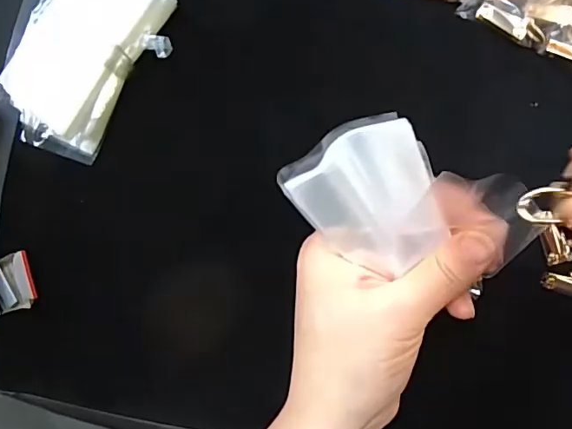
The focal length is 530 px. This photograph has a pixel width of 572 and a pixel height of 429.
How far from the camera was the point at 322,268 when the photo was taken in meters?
0.229

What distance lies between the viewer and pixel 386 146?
0.670 feet

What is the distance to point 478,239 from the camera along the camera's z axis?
20.5 cm

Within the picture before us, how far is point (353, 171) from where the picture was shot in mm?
205

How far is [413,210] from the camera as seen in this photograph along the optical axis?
8.53 inches

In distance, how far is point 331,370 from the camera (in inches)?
8.46
